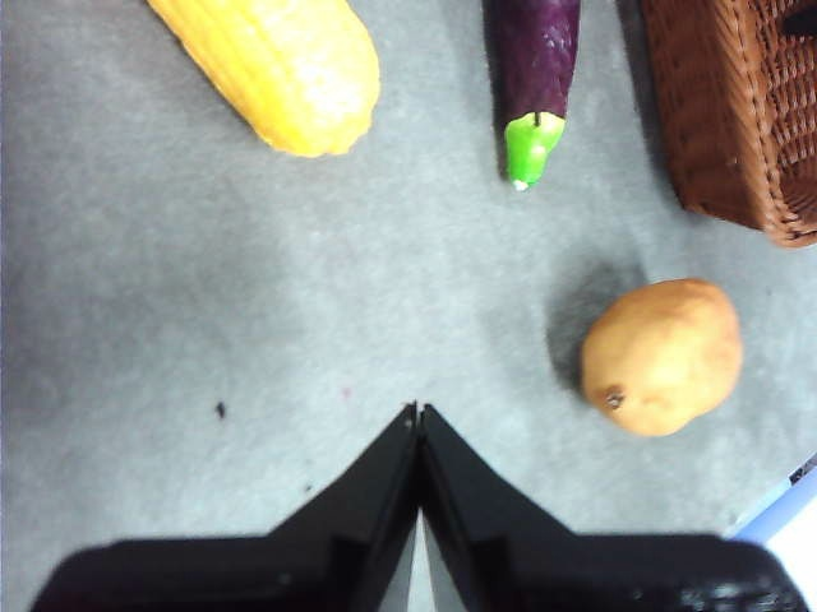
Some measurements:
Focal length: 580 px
- Looking at this frame, how far are the fingertips from the basket @ (735, 82)? I need it in cm. Roughly is fine.
- 27 cm
- Looking at this frame, how far are the fingertips from the yellow corn cob @ (294, 63)? I need it in cm. Roughly is fine.
- 10 cm
- Looking at this frame, how far are the fingertips from the eggplant @ (531, 32)? I need it in cm. Roughly is fine.
- 18 cm
